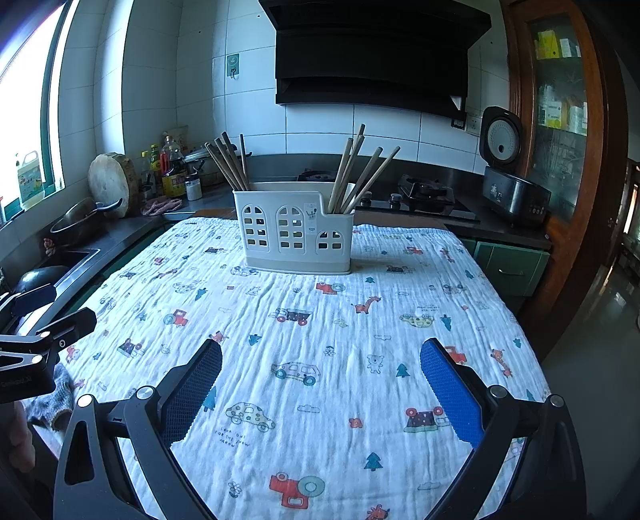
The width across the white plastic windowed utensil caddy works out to 19 centimetres.
